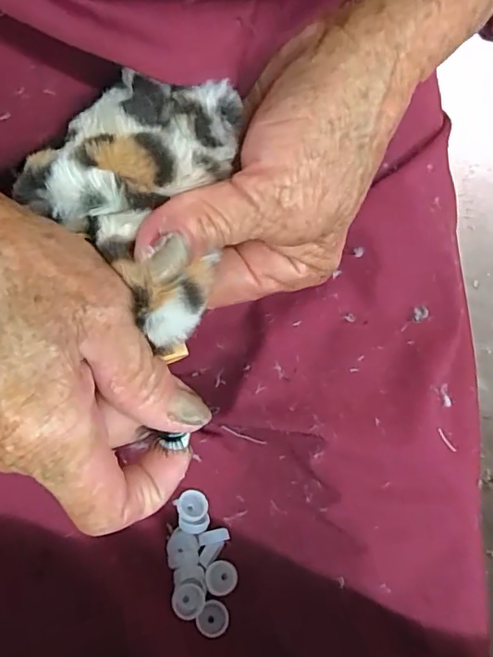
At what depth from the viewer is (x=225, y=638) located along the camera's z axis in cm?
26.6

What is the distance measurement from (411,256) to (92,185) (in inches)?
6.84

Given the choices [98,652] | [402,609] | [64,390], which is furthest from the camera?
[98,652]

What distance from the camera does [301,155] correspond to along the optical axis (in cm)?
16.3

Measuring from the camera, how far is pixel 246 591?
273 mm

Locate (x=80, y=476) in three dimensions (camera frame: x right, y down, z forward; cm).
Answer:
(-5.0, 4.4, 15.5)

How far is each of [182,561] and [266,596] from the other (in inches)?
1.88

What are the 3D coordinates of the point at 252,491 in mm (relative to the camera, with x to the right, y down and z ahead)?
(3, 90, 288)

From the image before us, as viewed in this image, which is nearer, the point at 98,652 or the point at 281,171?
the point at 281,171

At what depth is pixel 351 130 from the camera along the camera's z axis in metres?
0.16

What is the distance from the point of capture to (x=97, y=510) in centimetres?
16.3

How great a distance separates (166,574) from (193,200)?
20.1 centimetres

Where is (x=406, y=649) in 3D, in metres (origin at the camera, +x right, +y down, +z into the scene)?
(0.074, 0.149, 0.242)

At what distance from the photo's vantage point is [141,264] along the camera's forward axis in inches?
6.47

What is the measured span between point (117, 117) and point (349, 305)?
15.3 centimetres

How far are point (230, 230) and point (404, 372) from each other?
0.14m

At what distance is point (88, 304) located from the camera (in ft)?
0.51

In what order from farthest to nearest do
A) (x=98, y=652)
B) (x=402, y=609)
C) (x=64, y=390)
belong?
(x=98, y=652) → (x=402, y=609) → (x=64, y=390)

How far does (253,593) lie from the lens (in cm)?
27.3

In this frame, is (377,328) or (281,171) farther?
(377,328)

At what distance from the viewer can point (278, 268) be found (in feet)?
0.64

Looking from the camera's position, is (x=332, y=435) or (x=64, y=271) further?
(x=332, y=435)

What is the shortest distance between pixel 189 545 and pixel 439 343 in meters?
0.17
